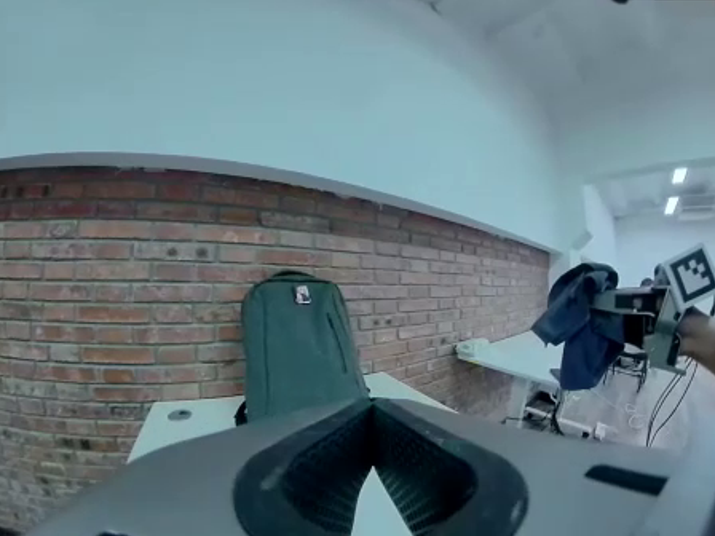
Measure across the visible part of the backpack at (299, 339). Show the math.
Physical span ≈ 26.7 cm
Opposite edges: (245, 350), (349, 329)
Span in pixels = √((349 − 245)² + (350 − 329)²) = 106 px
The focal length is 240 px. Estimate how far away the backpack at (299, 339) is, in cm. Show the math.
Distance from the camera = focal length × physical span ÷ span in pixels = 240 × 26.7 ÷ 106 = 60.5 cm
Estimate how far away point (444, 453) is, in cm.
6.6
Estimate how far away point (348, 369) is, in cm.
57.0
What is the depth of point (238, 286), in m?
0.664
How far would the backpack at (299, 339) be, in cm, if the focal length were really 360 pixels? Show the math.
Distance from the camera = focal length × physical span ÷ span in pixels = 360 × 26.7 ÷ 106 = 90.7 cm
